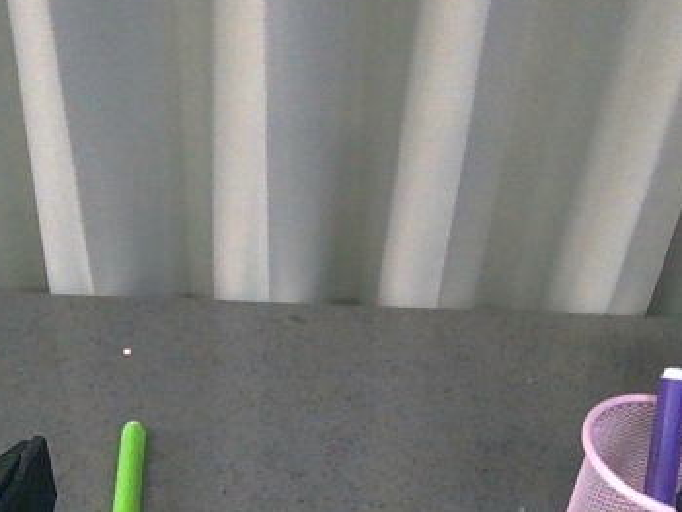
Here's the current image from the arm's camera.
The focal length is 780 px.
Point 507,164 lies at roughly 64.6 cm from the camera.
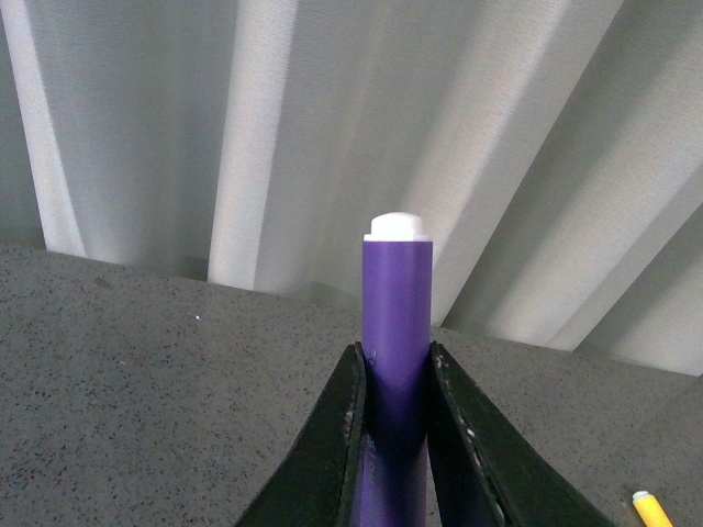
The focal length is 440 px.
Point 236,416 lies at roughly 30.1 cm from the camera.
